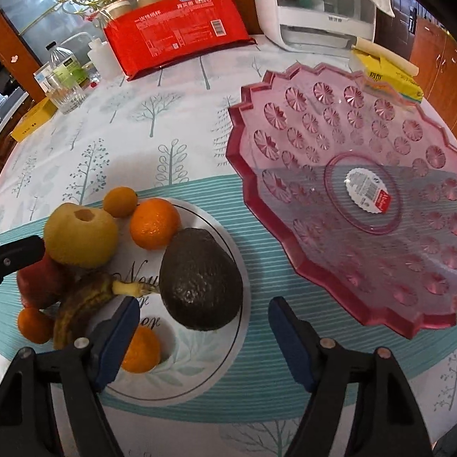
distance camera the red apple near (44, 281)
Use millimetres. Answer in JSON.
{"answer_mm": 157}
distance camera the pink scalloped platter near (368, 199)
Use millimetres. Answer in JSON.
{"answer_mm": 161}
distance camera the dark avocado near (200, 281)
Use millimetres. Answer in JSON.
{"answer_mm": 127}
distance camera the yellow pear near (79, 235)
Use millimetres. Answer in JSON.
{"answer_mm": 153}
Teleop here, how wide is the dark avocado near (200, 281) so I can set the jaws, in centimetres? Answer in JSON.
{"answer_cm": 6.6}
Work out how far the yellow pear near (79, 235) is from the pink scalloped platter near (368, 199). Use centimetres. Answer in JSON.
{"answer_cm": 26.3}
